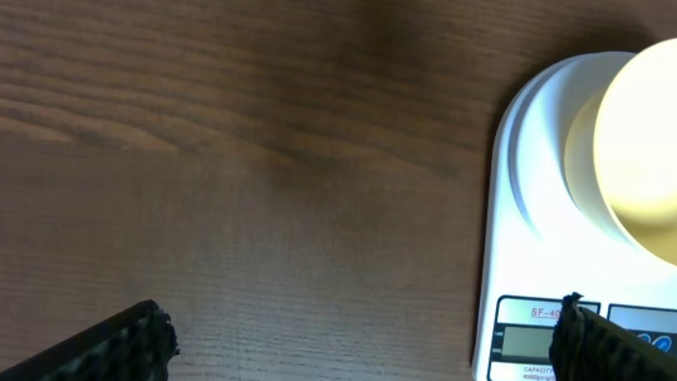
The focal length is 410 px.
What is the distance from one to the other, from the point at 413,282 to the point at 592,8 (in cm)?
23.5

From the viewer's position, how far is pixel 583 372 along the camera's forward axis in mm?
85

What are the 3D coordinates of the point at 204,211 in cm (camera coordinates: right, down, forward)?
(-8.2, 1.3, 25.6)

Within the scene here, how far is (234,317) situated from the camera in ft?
0.83

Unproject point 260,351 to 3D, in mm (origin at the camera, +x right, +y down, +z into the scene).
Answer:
(-47, 97, 251)

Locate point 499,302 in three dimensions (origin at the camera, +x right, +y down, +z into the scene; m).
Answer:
(0.097, 0.067, 0.240)

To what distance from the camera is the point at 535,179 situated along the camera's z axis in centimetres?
23.1

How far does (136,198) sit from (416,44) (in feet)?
0.67

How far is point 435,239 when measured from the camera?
10.31 inches

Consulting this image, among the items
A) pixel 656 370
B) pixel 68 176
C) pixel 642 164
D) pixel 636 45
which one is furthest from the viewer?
pixel 636 45

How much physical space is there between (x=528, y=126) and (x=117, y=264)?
25.7cm

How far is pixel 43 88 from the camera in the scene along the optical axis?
256 mm

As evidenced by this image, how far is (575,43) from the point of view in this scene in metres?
0.28

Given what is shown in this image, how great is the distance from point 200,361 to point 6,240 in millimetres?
132

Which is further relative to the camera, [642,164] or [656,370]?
[642,164]

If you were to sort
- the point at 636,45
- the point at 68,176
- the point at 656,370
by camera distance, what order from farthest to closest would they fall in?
the point at 636,45
the point at 68,176
the point at 656,370

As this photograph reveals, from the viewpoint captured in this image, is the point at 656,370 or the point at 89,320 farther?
the point at 89,320

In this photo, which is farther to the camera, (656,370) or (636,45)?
(636,45)

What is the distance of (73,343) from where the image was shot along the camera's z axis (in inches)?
2.91

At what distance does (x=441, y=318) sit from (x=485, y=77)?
16.4 cm

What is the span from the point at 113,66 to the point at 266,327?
18.7cm

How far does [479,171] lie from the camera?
267 millimetres

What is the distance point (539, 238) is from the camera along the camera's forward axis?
0.24 metres
